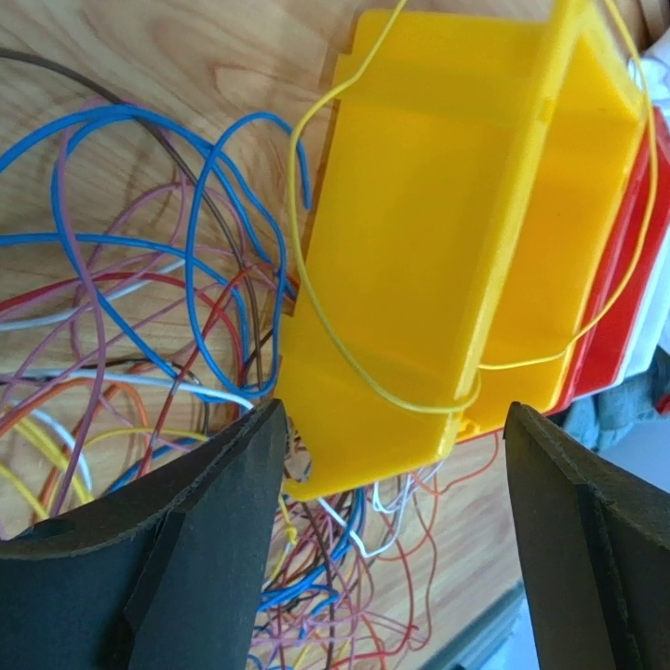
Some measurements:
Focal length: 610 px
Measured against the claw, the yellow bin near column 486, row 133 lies right.
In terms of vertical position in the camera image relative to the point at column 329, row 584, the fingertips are further up.
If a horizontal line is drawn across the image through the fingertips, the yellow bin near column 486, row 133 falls above it.
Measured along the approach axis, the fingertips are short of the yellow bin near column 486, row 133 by 7.5 centimetres.
